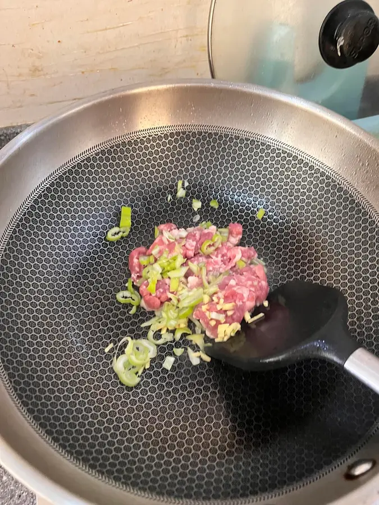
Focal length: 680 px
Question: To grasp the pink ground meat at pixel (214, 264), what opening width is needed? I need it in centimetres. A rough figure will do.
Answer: 10 cm

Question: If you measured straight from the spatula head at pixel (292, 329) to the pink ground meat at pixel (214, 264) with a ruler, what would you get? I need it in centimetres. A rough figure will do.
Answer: 8 cm

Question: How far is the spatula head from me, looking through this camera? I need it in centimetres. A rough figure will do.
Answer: 46 cm

